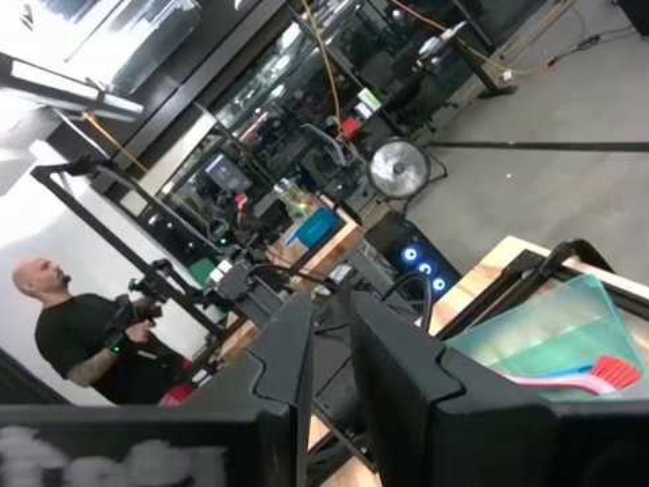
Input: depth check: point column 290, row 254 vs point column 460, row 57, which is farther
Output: Point column 460, row 57.
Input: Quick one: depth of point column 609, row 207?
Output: 6.9 feet.
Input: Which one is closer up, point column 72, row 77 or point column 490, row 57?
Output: Point column 72, row 77.
